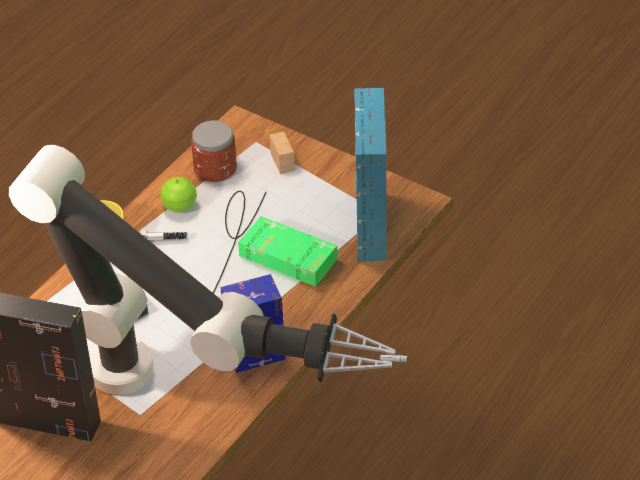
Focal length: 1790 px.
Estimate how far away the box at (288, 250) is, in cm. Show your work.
Real size ≈ 18.2 cm
Edge pixels: (246, 233), (330, 267)
Apparent size = sqrt((330 - 246)^2 + (267 - 233)^2) = 91 px
Depth = focal length * real size / apparent size = 1790 * 18.2 / 91 = 358.0 cm
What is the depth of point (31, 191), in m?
2.981
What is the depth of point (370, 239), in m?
3.460
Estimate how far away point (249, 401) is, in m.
3.255
